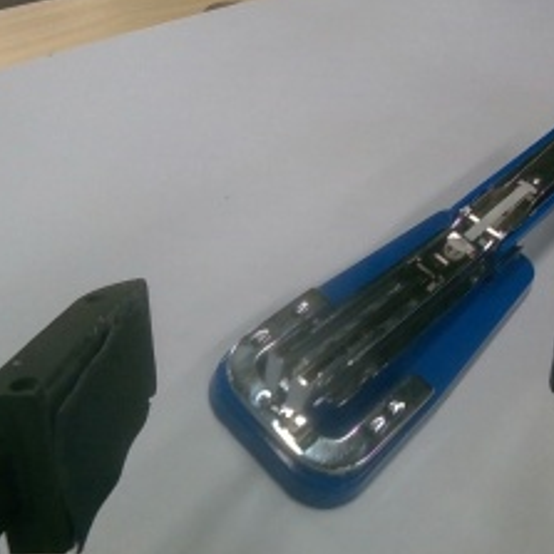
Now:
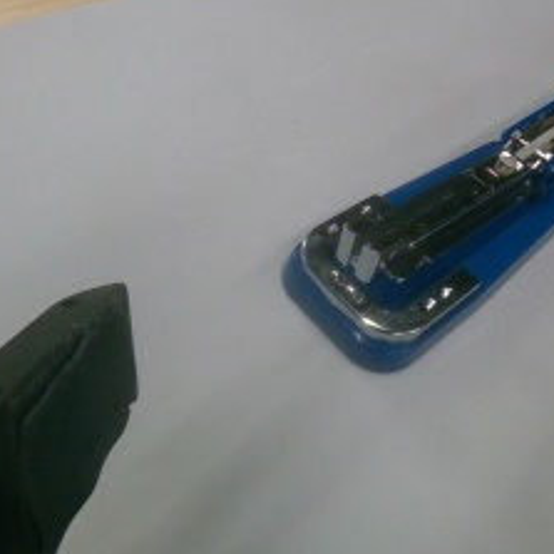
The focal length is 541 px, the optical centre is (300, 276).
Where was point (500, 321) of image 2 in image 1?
[460, 427]
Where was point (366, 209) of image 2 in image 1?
[302, 307]
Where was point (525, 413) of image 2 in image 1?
[493, 543]
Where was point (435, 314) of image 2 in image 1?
[385, 435]
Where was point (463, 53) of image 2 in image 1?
[407, 108]
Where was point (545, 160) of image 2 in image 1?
[497, 239]
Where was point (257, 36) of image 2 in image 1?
[186, 100]
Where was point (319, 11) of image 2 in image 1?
[254, 68]
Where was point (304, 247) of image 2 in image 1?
[230, 362]
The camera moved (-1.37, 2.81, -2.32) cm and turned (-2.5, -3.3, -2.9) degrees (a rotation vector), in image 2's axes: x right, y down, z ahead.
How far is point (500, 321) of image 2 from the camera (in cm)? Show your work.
Same point in image 1: (460, 427)
Lens distortion: small
Corrected for the turn = (460, 427) rotated by (2.5, 3.3, 2.9) degrees = (485, 413)
Disparity in y = 413 - 321 = 92 px
Pixels from centre = 413 - 276 = 137 px
Depth = (focal length × move down - pixels from centre × move ahead) / disparity = (541 × 2.81 - 137 × (-2.32)) / 92 = (1520.21 - (-317.84)) / 92 = 1838.05 / 92 = 20.0 cm
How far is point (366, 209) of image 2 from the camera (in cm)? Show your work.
Same point in image 1: (302, 307)
Lens distortion: small
Corrected for the turn = (302, 307) rotated by (2.5, 3.3, 2.9) degrees = (332, 284)
Disparity in y = 284 - 209 = 75 px
Pixels from centre = 284 - 276 = 8 px
Depth = (focal length × move down - pixels from centre × move ahead) / disparity = (541 × 2.81 - 8 × (-2.32)) / 75 = (1520.21 - (-18.56)) / 75 = 1538.77 / 75 = 20.5 cm
